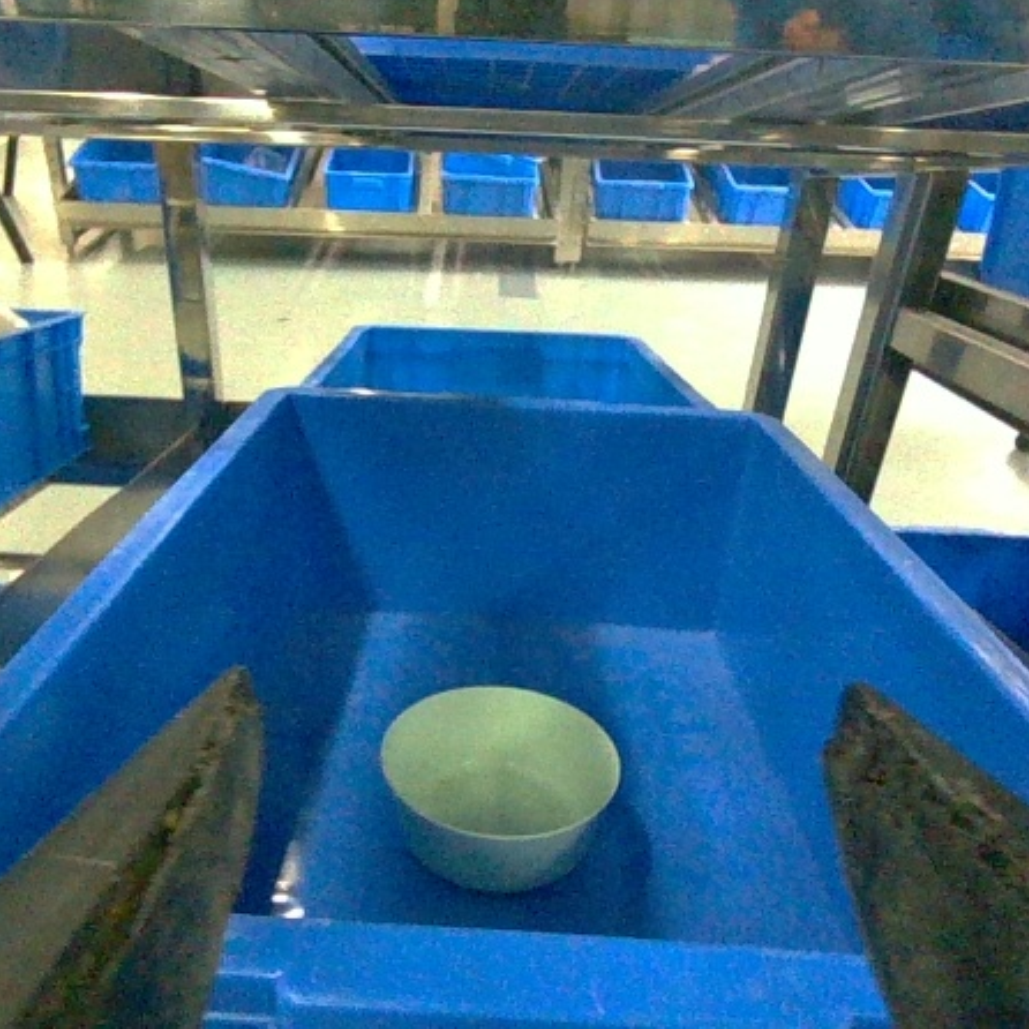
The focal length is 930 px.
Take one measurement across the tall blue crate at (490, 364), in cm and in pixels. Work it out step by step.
Physical span ≈ 33.3 cm
Endpoints: (327, 356), (675, 373)
Span in the image = √((675 − 327)² + (373 − 356)²) = 348 px
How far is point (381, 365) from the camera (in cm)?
103.6
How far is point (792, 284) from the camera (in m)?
0.981
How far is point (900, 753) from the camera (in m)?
0.085
